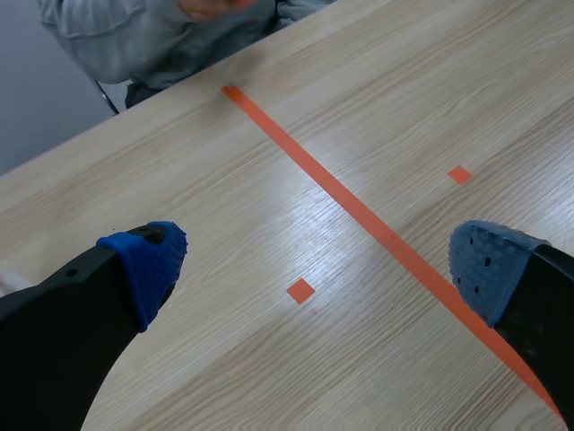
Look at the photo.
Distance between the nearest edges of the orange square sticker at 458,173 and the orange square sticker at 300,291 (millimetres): 197
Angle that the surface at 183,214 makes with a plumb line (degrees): 90
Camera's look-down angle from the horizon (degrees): 56
